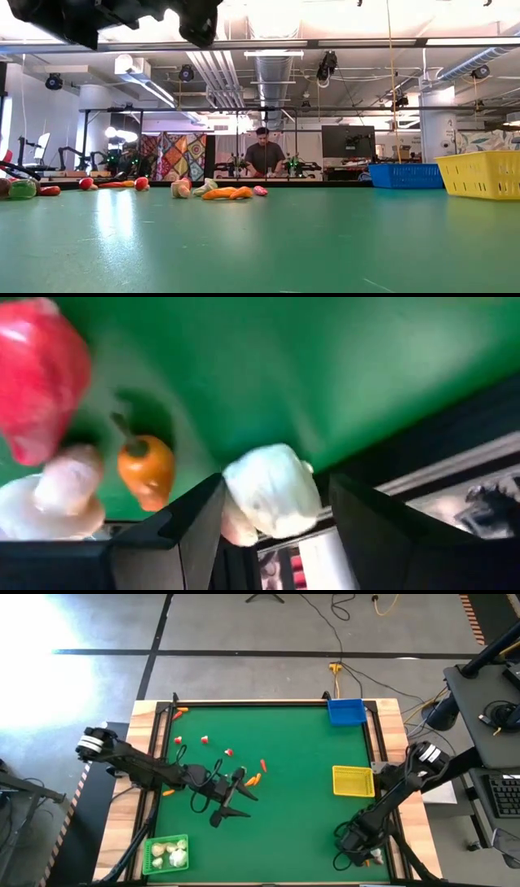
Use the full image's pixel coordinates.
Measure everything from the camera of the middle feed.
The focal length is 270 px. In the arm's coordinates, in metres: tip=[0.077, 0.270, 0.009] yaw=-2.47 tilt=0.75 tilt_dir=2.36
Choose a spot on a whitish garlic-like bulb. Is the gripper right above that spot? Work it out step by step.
Whitish garlic-like bulb: at (272, 489)
Going straight down, the gripper lands at: (284, 488)
Error right in the picture ≈ -0.007 m
Error up in the picture ≈ 0.016 m
Picture right, in the arm's axes = (cos(yaw), sin(yaw)) = (cos(-2.47), sin(-2.47)) = (-0.783, -0.622)
Picture up, in the arm's axes = (-sin(yaw), cos(yaw)) = (0.622, -0.783)
Move = error right × picture right + error up × picture up = -0.007 × (-0.783, -0.622) + 0.016 × (0.622, -0.783) = (0.015, -0.008) m
Goal = tip + move = (0.077, 0.270) + (0.015, -0.008) = (0.092, 0.262) m
Length of the move = √(0.015² + (-0.008)²) = 0.017 m
Lined up (within 0.02 m)? 0.017 < 0.02, so yes
